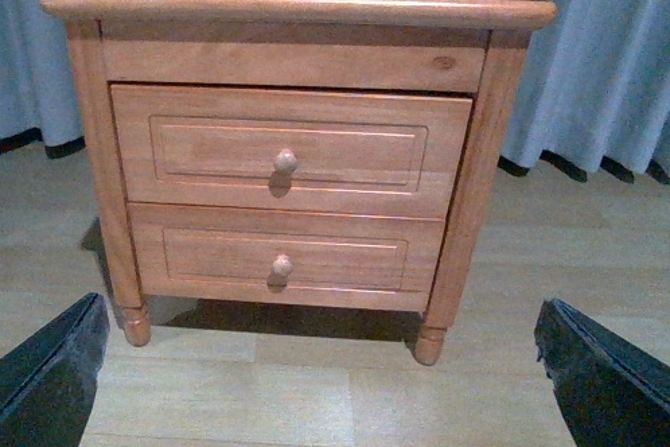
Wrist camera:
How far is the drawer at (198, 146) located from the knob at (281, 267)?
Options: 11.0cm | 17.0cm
17.0cm
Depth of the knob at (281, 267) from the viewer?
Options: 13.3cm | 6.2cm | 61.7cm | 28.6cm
61.7cm
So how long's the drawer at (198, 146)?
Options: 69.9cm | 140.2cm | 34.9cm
34.9cm
